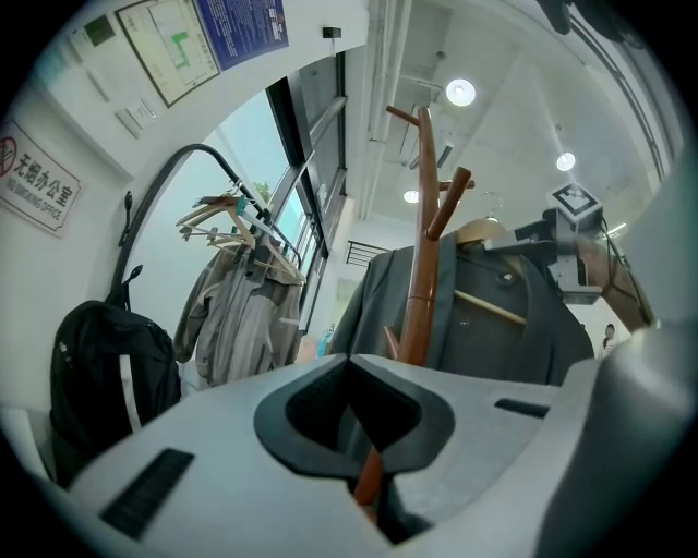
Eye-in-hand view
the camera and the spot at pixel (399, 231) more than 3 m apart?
Yes.
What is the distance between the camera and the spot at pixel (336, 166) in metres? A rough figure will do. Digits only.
3.3
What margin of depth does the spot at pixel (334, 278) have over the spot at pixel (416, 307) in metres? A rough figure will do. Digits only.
3.8
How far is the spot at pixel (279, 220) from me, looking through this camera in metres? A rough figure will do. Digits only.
1.5
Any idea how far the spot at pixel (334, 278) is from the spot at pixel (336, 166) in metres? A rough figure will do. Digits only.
2.6
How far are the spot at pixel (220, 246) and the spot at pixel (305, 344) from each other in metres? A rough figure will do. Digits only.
2.5
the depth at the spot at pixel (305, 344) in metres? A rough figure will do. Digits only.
2.7
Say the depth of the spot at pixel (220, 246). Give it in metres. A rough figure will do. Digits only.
0.7
